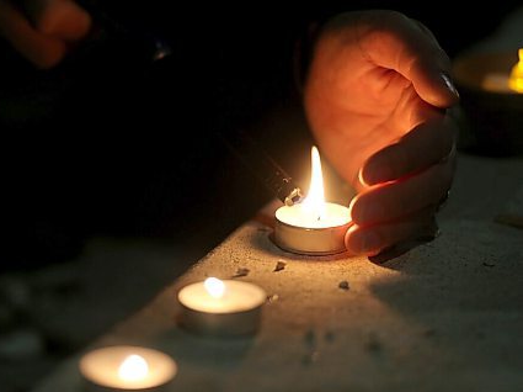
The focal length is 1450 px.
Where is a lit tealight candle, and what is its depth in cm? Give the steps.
Location: (313, 220)
Edge pixels: (308, 254), (316, 148)
Size in pixels = √((316 - 308)² + (254 - 148)²) = 106 px
Real size ≈ 5.2 cm
Depth = focal length × real size / size in pixels = 1450 × 5.2 / 106 = 71.1 cm
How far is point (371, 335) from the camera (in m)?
0.630
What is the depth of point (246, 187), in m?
0.916
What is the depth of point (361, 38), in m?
0.747
